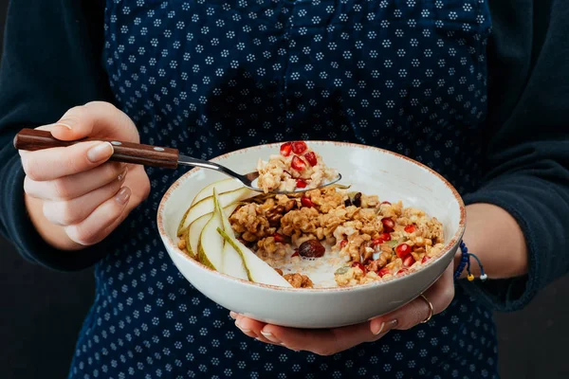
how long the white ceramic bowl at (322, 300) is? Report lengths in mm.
Somewhere around 175 mm.

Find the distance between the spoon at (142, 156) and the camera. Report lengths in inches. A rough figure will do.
Close to 23 in.

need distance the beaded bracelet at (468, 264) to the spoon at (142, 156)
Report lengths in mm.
They're about 255 mm apart.

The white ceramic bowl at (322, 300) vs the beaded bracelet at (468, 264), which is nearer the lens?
That would be the white ceramic bowl.

